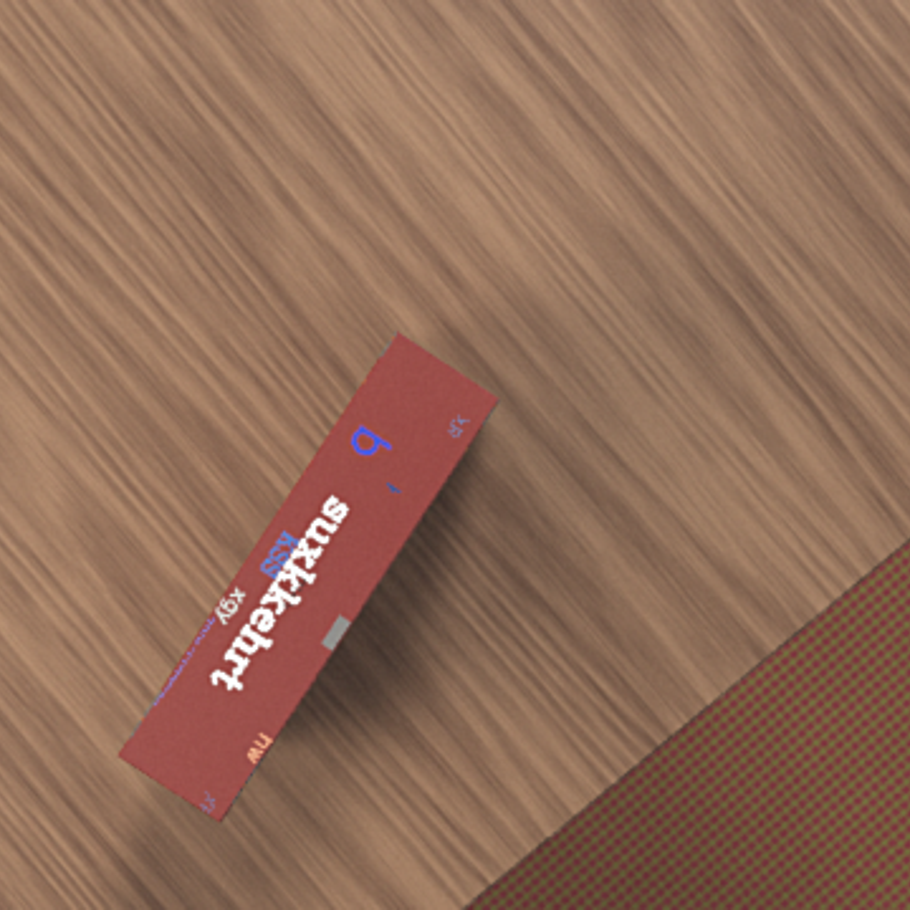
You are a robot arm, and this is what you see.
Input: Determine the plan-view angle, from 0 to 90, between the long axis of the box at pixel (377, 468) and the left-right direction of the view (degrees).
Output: 57
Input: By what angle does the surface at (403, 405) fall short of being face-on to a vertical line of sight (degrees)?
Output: 0
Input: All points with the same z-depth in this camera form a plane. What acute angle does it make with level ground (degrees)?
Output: 2
